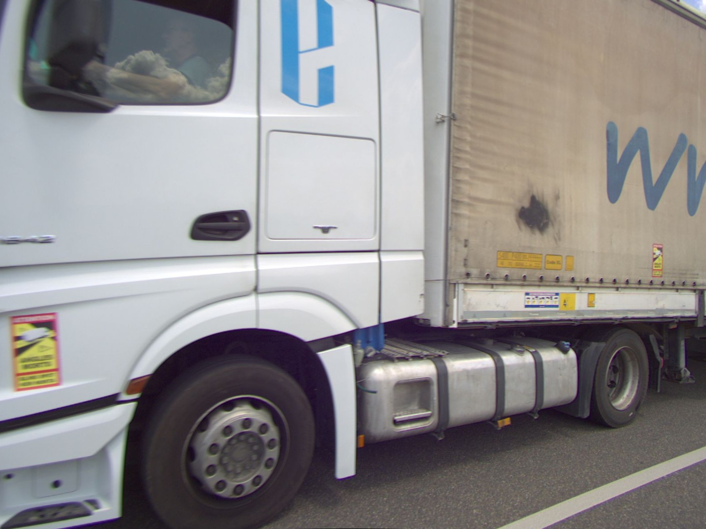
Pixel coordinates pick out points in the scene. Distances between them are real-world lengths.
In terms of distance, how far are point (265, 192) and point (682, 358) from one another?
191 inches

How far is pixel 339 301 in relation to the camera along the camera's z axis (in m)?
2.61

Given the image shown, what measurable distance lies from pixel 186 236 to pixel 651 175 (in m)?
4.39

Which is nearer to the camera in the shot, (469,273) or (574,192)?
(469,273)

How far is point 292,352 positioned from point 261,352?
0.18 m

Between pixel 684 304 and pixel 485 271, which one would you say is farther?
pixel 684 304

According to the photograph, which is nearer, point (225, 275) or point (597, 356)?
point (225, 275)

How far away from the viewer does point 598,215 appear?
392 centimetres

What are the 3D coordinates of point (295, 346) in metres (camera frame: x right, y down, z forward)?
(-0.32, 0.44, 2.45)

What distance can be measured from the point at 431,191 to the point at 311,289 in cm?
107

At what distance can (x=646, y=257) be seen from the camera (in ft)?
13.9

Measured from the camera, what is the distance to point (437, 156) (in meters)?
2.98

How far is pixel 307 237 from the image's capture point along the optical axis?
8.25ft

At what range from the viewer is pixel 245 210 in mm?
2346

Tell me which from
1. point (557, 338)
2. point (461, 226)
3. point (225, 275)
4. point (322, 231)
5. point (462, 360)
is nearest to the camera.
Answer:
point (225, 275)

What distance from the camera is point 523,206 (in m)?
3.41

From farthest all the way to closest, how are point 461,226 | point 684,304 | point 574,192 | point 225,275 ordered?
point 684,304
point 574,192
point 461,226
point 225,275

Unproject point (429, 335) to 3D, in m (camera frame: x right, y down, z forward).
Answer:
(0.52, 0.46, 2.94)

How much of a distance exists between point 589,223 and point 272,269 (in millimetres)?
2929

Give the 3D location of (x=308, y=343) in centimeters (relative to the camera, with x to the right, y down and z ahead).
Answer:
(-26, 44, 250)

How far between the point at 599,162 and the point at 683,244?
1.55 meters

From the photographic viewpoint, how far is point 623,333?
4322mm

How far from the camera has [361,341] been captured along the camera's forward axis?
8.75ft
